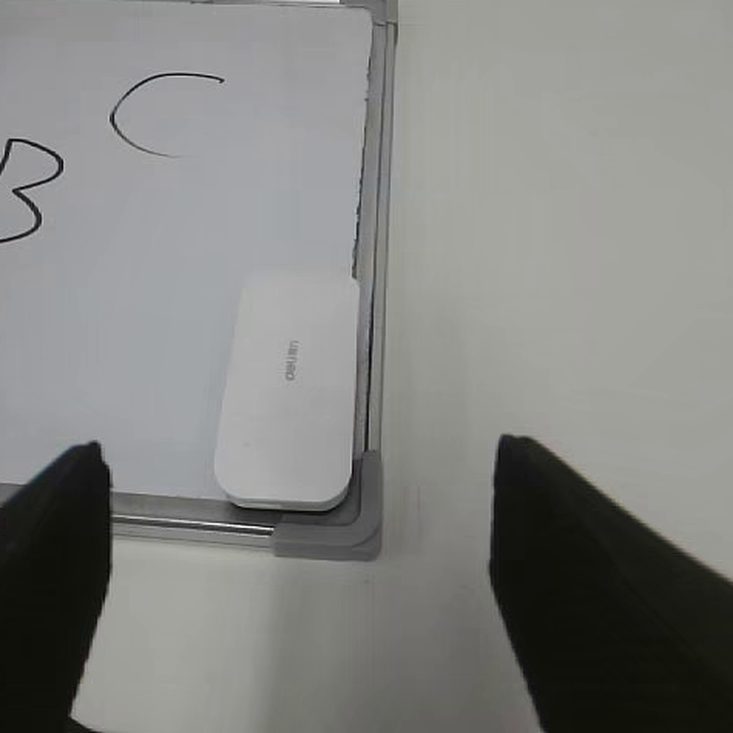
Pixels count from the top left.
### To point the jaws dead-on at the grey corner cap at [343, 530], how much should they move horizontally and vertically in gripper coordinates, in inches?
0.8 in to the right / 5.4 in down

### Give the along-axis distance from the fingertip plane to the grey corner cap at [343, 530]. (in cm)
16.0 cm

